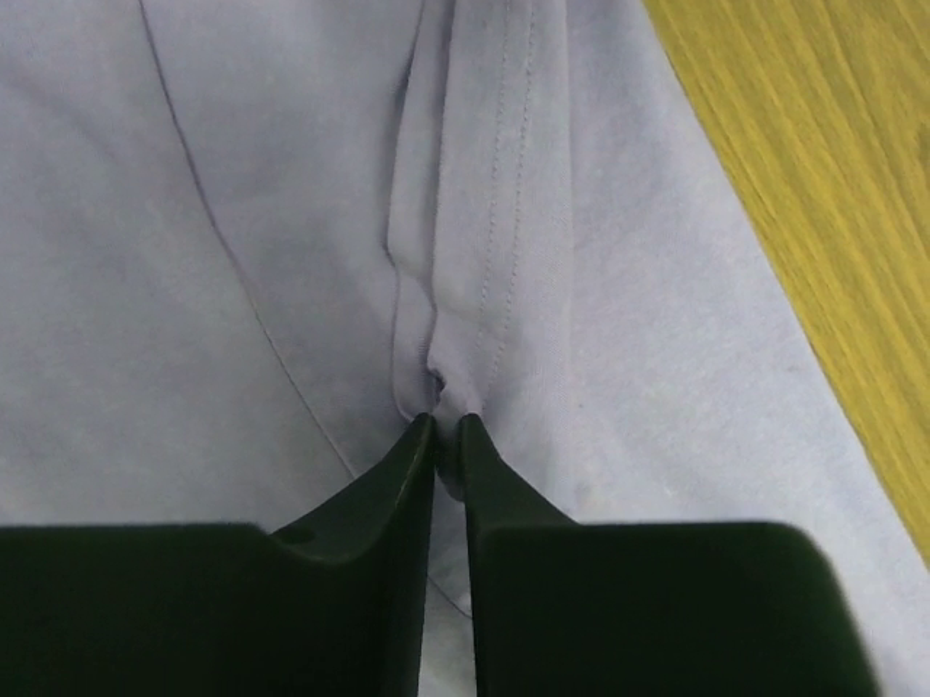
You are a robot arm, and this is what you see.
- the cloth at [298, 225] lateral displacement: left 0.039 metres
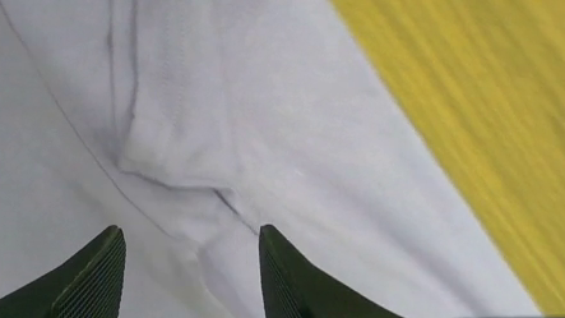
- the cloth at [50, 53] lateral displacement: left 0.065 metres
